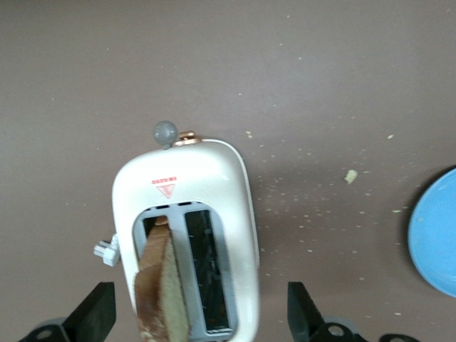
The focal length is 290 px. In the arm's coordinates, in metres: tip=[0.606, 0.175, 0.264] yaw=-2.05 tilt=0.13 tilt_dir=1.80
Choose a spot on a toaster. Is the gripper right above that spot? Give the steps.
Toaster: pixel (192, 181)
Going straight down, the gripper lands at: (221, 223)
Error right in the picture ≈ -0.027 m
Error up in the picture ≈ 0.040 m
Picture right, in the arm's axes = (cos(yaw), sin(yaw)) = (cos(-2.05), sin(-2.05)) = (-0.461, -0.887)
Picture up, in the arm's axes = (-sin(yaw), cos(yaw)) = (0.887, -0.461)
Move = error right × picture right + error up × picture up = -0.027 × (-0.461, -0.887) + 0.040 × (0.887, -0.461) = (0.048, 0.006) m
Goal = tip + move = (0.606, 0.175) + (0.048, 0.006) = (0.654, 0.181) m
Distance to move = √(0.048² + 0.006²) = 0.048 m
Lined up (within 0.02 m)? 0.048 ≥ 0.02, so no
